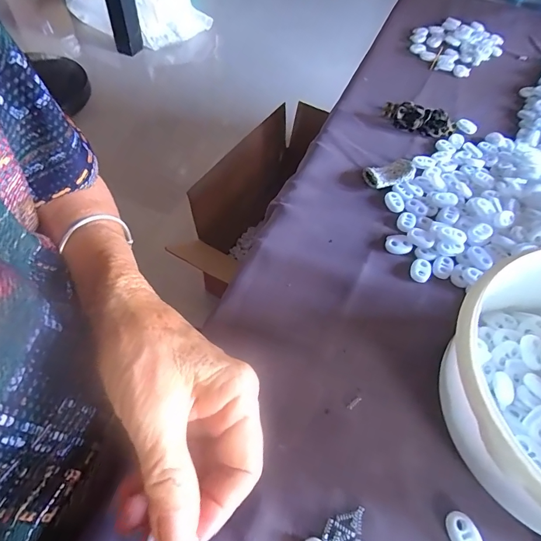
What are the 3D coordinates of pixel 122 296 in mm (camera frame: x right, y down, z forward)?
(-76, 13, 193)

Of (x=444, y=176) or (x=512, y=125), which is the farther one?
(x=512, y=125)

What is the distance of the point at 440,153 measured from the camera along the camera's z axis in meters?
0.392

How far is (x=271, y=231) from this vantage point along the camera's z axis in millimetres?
324

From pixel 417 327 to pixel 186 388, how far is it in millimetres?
179

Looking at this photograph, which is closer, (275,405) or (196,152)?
(275,405)

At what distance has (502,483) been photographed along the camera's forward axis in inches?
8.46

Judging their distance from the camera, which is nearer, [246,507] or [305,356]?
[246,507]

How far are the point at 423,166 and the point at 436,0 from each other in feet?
1.307

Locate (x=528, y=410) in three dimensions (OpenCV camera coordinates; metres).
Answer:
(0.147, 0.080, 0.219)

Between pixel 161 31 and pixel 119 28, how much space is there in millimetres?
267

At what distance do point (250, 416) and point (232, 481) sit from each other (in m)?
0.029

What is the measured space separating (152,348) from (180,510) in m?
0.067

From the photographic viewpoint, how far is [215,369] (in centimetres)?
18.1

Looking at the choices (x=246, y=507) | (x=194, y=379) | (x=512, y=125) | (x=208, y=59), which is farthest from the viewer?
(x=208, y=59)

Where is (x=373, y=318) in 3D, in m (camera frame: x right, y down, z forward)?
(0.076, 0.036, 0.283)

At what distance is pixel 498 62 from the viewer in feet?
1.691

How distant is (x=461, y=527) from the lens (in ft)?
0.682

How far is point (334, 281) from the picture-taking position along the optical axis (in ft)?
0.988

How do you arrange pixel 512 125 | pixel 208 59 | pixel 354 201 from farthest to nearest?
pixel 208 59
pixel 512 125
pixel 354 201

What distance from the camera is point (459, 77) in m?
0.487

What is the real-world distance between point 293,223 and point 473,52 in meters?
0.394

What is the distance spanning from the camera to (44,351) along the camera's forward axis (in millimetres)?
186
